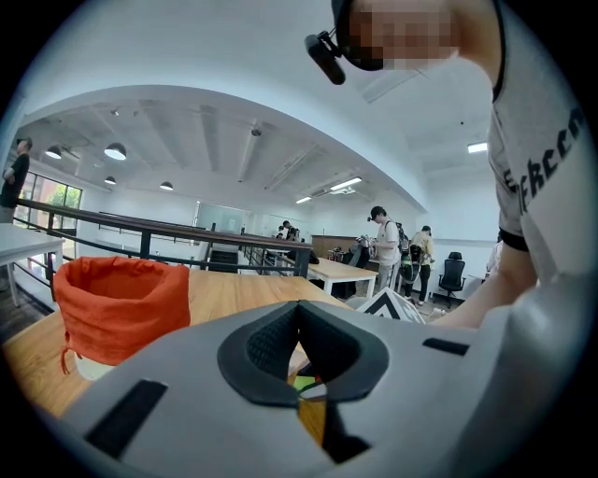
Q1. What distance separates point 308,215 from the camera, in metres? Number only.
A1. 5.91

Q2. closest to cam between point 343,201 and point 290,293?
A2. point 290,293

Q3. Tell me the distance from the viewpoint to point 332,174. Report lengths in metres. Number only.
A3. 4.27

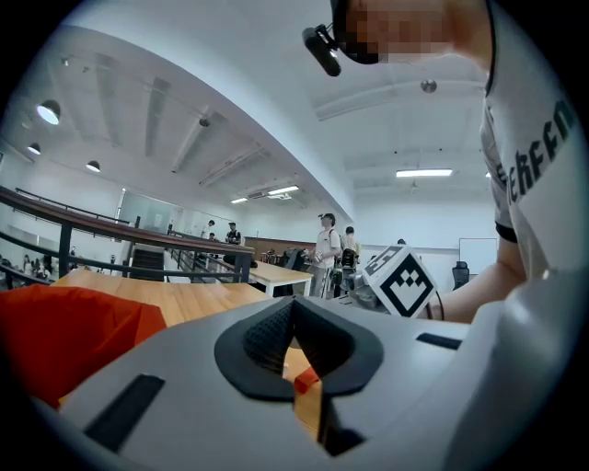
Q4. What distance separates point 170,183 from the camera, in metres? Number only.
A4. 3.90

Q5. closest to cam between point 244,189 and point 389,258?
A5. point 389,258

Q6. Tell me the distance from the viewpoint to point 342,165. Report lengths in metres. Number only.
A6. 3.06

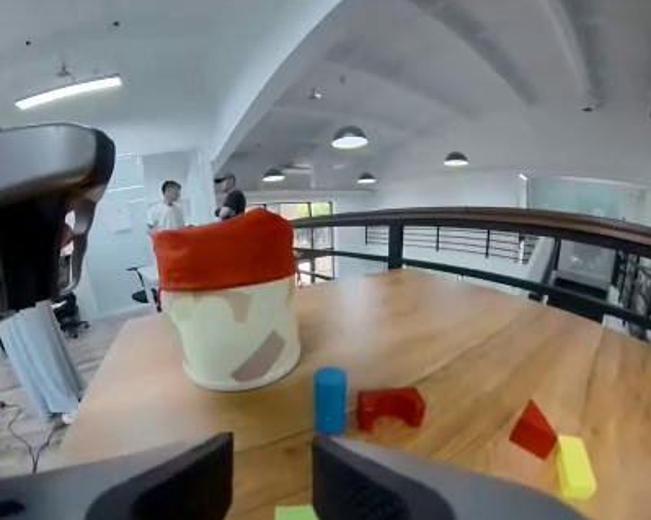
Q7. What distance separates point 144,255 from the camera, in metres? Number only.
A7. 3.21

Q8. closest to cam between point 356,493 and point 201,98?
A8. point 356,493

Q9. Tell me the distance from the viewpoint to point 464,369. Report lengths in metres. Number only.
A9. 0.30

